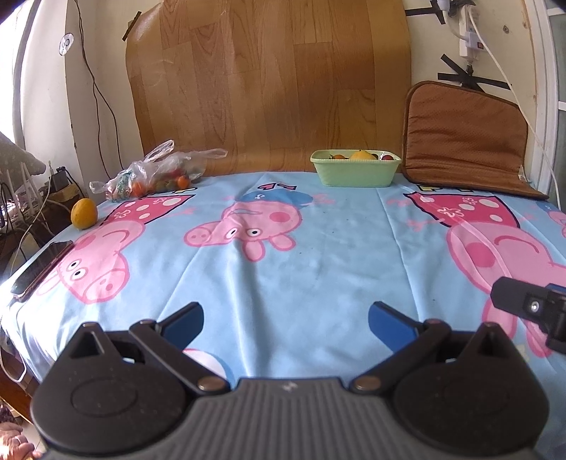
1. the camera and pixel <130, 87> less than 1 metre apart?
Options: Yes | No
Yes
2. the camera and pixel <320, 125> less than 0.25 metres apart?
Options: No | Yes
No
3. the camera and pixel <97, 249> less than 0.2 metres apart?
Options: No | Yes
No
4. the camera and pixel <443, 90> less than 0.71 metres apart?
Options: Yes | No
Yes
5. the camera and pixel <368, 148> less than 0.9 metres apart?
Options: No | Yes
Yes
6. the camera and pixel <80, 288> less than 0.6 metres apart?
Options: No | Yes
Yes
